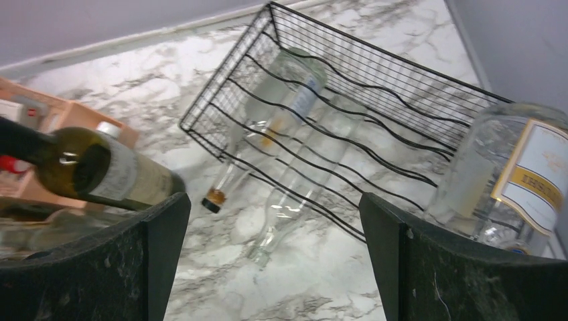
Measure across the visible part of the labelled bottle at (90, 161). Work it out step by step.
Actual size ≈ 7.2 cm
Edges: (82, 200), (97, 132)
Apparent size = √((97 - 82)² + (200 - 132)²) = 70 px
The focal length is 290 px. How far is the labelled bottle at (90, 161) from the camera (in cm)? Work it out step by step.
Distance = focal length × actual size / apparent size = 290 × 7.2 / 70 = 29.8 cm
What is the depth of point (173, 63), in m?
0.545
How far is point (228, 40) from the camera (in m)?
0.544
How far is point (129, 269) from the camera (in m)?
0.091
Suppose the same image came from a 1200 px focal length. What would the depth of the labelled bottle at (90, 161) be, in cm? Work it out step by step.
Distance = focal length × actual size / apparent size = 1200 × 7.2 / 70 = 123.4 cm
